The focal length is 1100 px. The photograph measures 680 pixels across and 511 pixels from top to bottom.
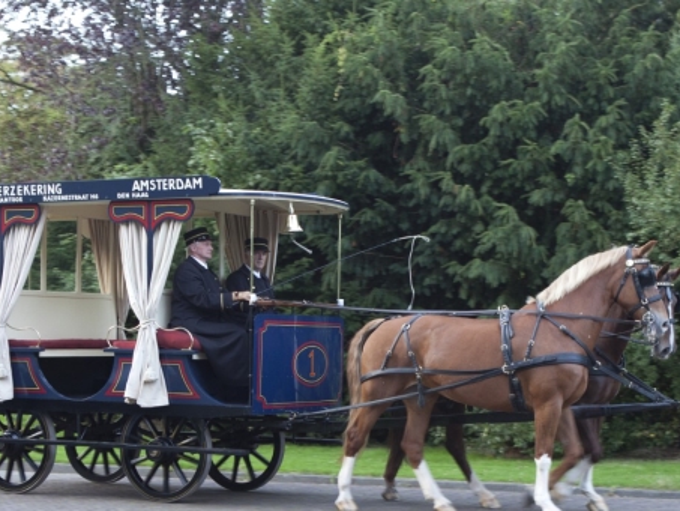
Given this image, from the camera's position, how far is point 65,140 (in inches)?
720

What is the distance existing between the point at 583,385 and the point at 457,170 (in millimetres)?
5583

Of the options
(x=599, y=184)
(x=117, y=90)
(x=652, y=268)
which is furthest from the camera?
(x=117, y=90)

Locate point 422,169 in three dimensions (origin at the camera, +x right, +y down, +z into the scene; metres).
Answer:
(1.04, -1.09, 13.83)

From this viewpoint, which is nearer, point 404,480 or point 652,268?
point 652,268

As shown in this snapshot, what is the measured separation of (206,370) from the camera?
32.7 feet

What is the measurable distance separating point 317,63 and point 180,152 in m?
2.65

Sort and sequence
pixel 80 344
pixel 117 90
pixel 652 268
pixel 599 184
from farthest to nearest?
pixel 117 90
pixel 599 184
pixel 80 344
pixel 652 268

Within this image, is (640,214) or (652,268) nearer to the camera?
(652,268)

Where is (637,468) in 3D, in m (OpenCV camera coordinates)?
(3.34, 2.39, 12.36)

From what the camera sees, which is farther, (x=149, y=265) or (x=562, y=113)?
(x=562, y=113)

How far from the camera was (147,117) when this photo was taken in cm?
1794

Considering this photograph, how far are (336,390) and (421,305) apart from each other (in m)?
4.58

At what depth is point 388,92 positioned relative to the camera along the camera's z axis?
1350 centimetres

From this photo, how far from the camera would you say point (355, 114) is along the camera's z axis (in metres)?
14.5

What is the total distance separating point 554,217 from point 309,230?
307 centimetres

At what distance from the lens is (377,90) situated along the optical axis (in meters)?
13.9

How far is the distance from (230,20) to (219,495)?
9.66 meters

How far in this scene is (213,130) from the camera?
48.5 ft

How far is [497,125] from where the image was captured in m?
13.2

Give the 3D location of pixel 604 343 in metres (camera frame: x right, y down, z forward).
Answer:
(2.21, 0.73, 9.19)

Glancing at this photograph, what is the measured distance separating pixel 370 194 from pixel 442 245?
115 centimetres

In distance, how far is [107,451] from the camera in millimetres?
11119
